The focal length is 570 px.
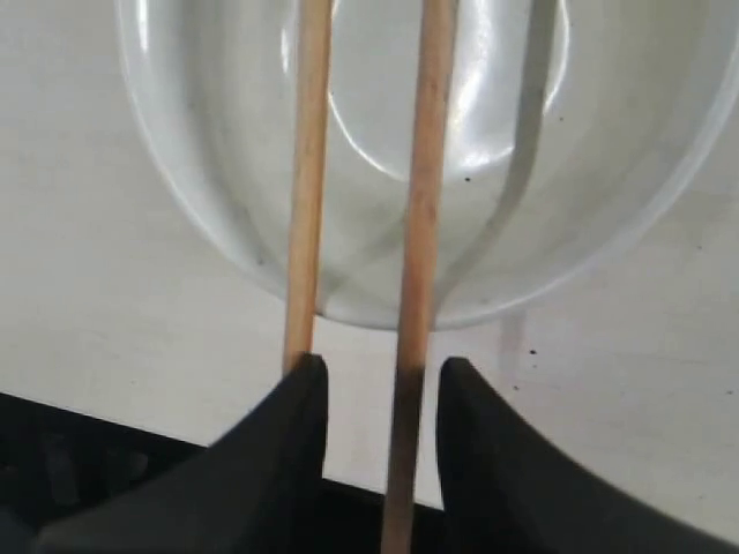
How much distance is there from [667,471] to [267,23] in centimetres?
16.5

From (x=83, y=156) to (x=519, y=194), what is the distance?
16.4 cm

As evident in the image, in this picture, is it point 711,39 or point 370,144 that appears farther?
point 370,144

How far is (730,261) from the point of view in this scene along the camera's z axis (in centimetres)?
14.3

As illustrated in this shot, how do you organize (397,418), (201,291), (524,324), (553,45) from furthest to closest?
(201,291)
(524,324)
(553,45)
(397,418)

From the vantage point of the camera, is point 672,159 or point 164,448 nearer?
point 672,159

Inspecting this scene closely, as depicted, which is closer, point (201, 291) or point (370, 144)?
point (370, 144)

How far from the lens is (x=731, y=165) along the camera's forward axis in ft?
0.459

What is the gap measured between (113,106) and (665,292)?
191mm

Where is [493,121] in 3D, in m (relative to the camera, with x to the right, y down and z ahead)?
(0.034, -0.036, 0.154)

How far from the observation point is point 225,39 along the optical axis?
152 mm

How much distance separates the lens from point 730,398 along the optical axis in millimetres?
148

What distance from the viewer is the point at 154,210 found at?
0.687 ft

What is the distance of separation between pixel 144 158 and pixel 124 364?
83 millimetres

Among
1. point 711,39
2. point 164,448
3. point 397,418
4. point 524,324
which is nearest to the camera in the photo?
point 711,39

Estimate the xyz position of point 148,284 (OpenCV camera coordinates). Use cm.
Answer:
(-8.3, 1.2, 21.7)

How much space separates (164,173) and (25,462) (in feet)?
1.026

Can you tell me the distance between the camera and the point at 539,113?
14.9cm

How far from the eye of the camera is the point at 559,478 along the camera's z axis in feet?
0.238

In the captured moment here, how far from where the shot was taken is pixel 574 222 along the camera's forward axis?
118 mm

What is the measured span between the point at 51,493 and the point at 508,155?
1.172 feet

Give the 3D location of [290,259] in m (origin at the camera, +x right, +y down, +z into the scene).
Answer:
(-0.017, 0.001, 0.124)

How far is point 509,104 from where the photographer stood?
0.498 feet
